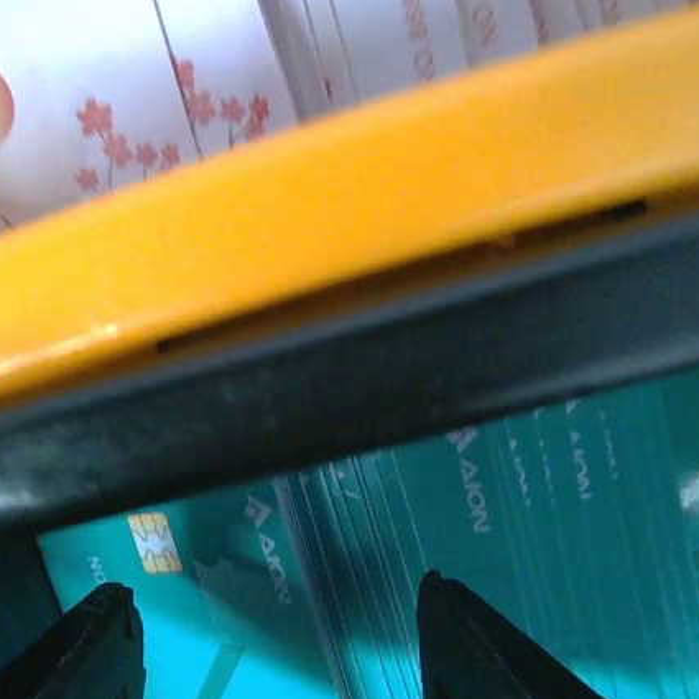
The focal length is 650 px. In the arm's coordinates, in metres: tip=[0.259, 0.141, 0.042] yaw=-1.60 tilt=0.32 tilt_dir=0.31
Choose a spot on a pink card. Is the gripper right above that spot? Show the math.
Pink card: pixel (38, 106)
Going straight down, the gripper lands at: (292, 561)
Gap right in the image ≈ -0.039 m
Gap up in the image ≈ 0.078 m
Image right, in the arm's axes = (cos(yaw), sin(yaw)) = (cos(-1.60), sin(-1.60)) = (-0.029, -1.000)
Image up, in the arm's axes = (-sin(yaw), cos(yaw)) = (1.000, -0.029)
Move = gap right × image right + gap up × image up = -0.039 × (-0.029, -1.000) + 0.078 × (1.000, -0.029) = (0.079, 0.037) m
Target = tip + move = (0.259, 0.141) + (0.079, 0.037) = (0.338, 0.178) m
Distance to move = √(0.079² + 0.037²) = 0.087 m
Lined up (within 0.02 m)? 0.087 ≥ 0.02, so no
